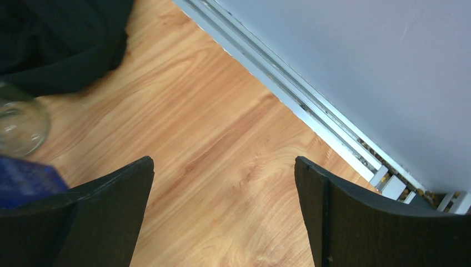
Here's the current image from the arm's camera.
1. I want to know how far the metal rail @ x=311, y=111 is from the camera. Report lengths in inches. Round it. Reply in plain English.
The camera sees the metal rail @ x=311, y=111 at a depth of 13 inches.
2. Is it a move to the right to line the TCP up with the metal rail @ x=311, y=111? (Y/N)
Y
